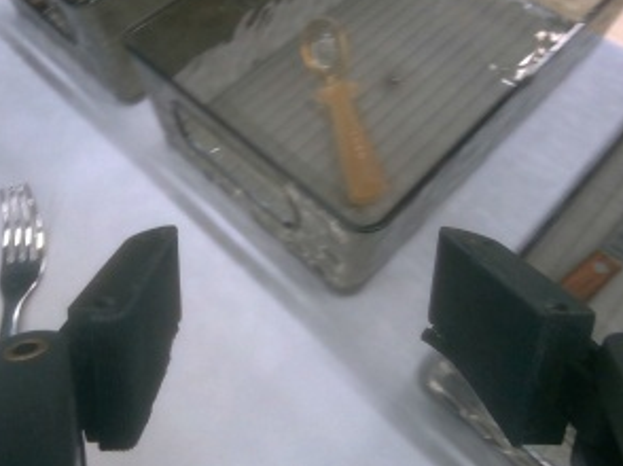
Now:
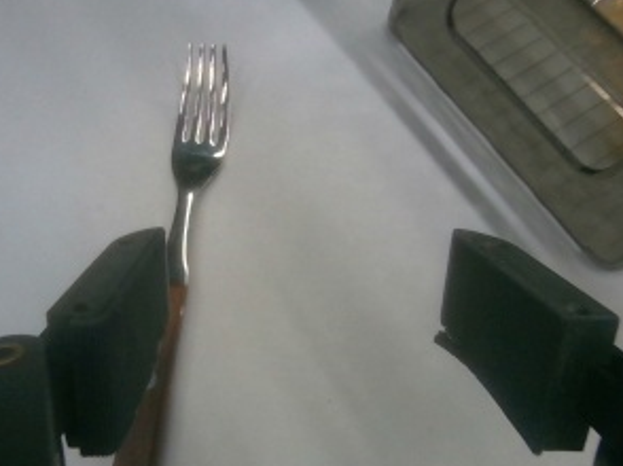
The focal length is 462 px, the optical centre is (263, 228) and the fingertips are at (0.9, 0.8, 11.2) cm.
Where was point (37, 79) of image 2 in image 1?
out of view
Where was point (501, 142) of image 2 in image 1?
[251, 213]
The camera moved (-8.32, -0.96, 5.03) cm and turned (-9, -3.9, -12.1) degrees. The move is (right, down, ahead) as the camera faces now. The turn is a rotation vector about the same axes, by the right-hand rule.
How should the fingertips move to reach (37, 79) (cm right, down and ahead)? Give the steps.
Match in image 1: out of view, so can't triangulate
Depth ≈ 22.3 cm
Right of the camera = (x - centre x) * depth / focal length = (37 - 263) * 22.3 / 462 = -10.9 cm
Down from the camera = (y - centre y) * depth / focal length = (79 - 228) * 22.3 / 462 = -7.2 cm
Offset = (right, down, depth) - fingertips = (-10.9, -7.2, 22.3) - (0.9, 0.8, 11.2) = (-11.8, -8.0, 11.1) cm
Between the fingers? no
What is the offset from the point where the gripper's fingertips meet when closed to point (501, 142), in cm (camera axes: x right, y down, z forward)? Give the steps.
Match in image 1: (251, 213)
Lens distortion: small
Without the rotation = (251, 213) rotated by (9, 3.9, 12.1) degrees = (294, 141)
Shift in x = 294 - 501 = -207 px
Pixels from centre = 294 - 263 = 31 px
Depth = (focal length * move right - pixels from centre * move ahead) / shift = (462 * (-8.32) - 31 * 5.03) / (-207) = (-3843.84 - 155.93) / (-207) = -3999.77 / (-207) = 19.3 cm
Right of the camera = (x - centre x) * depth / focal length = (501 - 263) * 19.3 / 462 = 9.9 cm
Down from the camera = (y - centre y) * depth / focal length = (142 - 228) * 19.3 / 462 = -3.6 cm
Offset = (right, down, depth) - fingertips = (9.9, -3.6, 19.3) - (0.9, 0.8, 11.2) = (9.0, -4.4, 8.1) cm
Between the fingers? no
